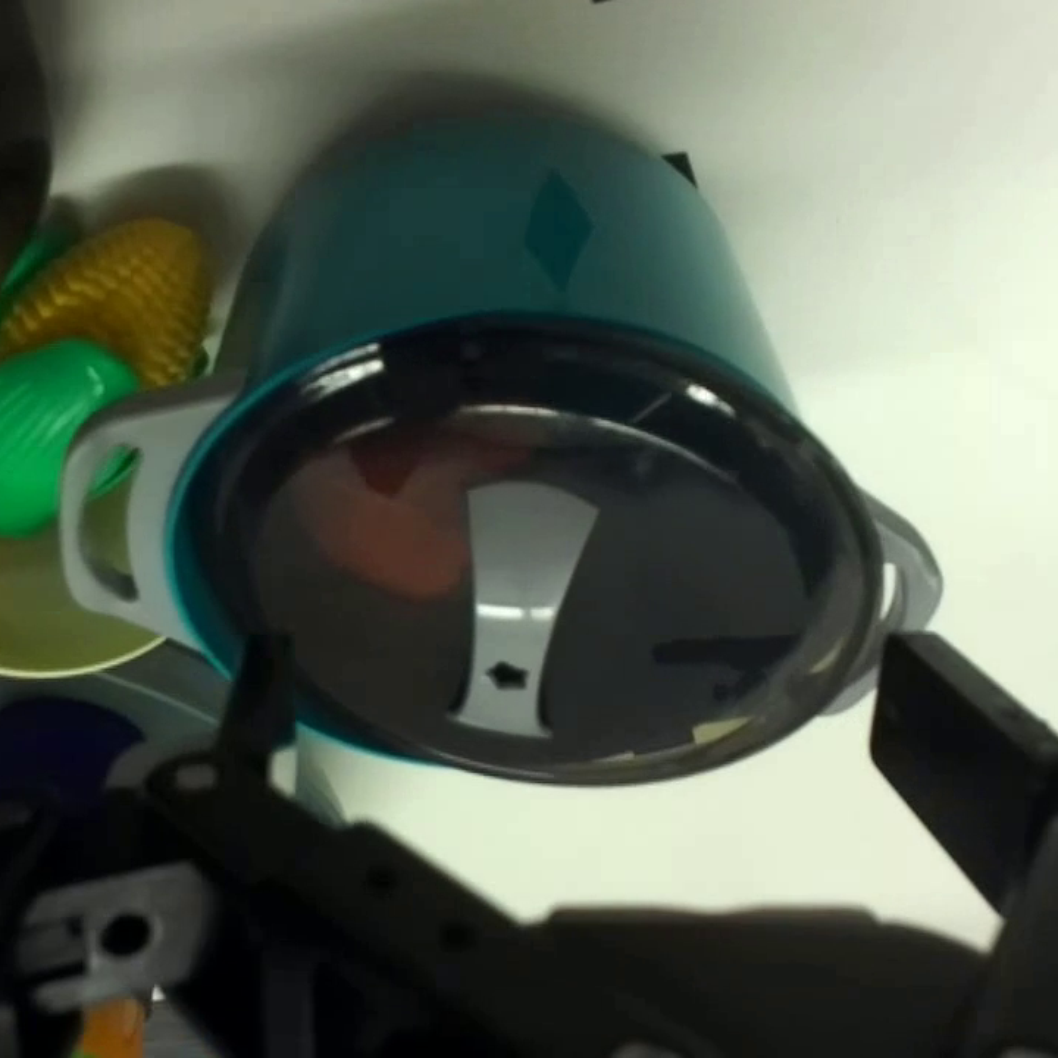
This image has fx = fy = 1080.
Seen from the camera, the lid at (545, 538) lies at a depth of 16cm.
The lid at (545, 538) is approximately 11cm in width.
